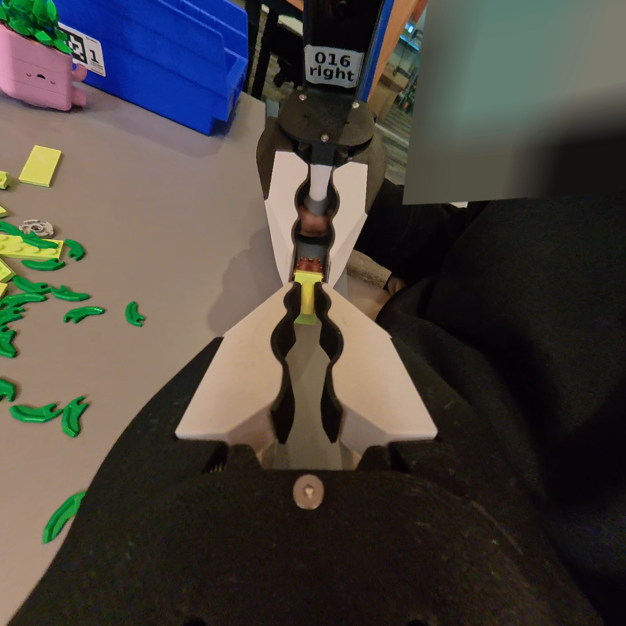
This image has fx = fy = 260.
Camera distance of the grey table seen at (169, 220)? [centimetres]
23.2
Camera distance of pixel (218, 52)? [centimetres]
27.0
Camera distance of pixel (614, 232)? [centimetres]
15.5
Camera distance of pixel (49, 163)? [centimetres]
21.0
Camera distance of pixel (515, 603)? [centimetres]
3.8
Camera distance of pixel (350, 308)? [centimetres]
11.2
